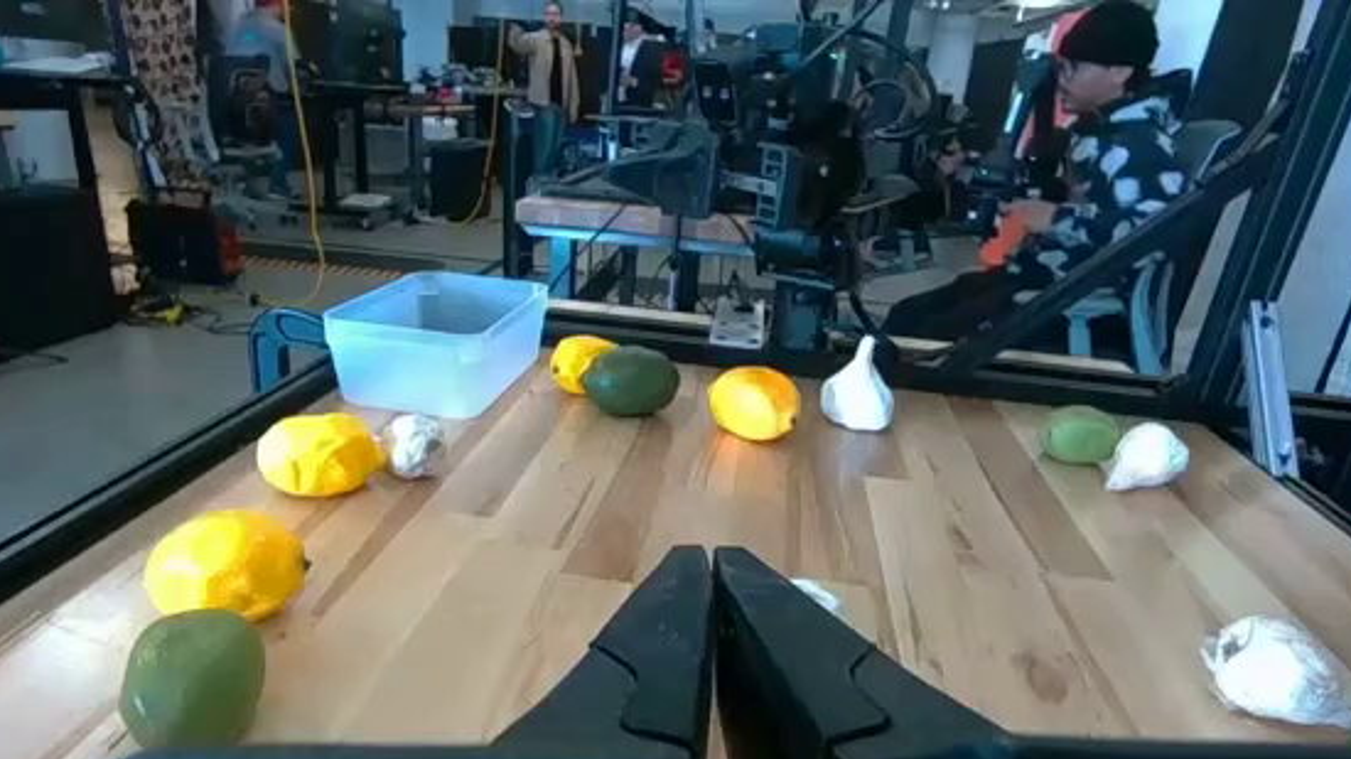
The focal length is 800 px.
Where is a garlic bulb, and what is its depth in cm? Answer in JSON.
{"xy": [853, 396], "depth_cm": 61.9}
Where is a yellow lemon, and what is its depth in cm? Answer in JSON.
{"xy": [227, 563], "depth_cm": 33.4}
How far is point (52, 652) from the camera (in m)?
0.33
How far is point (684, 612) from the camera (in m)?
0.08
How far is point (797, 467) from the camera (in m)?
0.56
